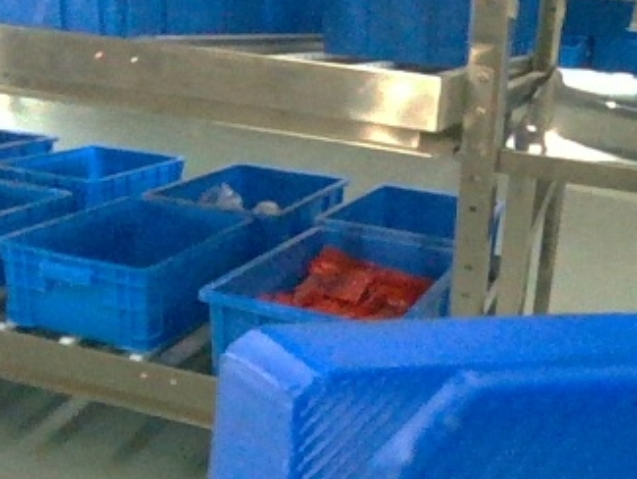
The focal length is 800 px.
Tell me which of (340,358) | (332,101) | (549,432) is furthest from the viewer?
(332,101)

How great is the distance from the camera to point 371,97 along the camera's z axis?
3.439ft

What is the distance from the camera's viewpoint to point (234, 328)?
4.375 feet

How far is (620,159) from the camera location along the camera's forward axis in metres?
1.137

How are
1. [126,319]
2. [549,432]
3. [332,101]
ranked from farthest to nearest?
[126,319] > [332,101] > [549,432]

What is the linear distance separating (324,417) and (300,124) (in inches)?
40.44

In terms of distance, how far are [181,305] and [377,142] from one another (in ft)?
2.112

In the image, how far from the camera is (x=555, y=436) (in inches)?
2.36

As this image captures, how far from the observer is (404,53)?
4.989 ft

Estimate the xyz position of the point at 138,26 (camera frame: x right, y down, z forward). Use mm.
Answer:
(-267, -321, 1291)

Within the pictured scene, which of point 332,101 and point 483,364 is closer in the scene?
point 483,364

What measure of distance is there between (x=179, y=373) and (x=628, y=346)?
1.368 meters

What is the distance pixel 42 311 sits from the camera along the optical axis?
60.76 inches

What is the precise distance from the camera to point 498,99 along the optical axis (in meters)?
1.116

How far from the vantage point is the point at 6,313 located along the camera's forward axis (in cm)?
158.6

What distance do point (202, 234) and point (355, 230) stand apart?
371 millimetres

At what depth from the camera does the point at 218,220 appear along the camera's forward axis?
183.6cm

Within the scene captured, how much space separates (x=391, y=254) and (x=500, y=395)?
162.1cm

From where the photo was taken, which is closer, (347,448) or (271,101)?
(347,448)

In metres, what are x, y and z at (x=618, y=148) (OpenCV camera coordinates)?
(0.463, -0.143, 1.189)

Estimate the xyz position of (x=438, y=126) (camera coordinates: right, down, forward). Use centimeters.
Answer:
(15.6, -14.6, 103.0)
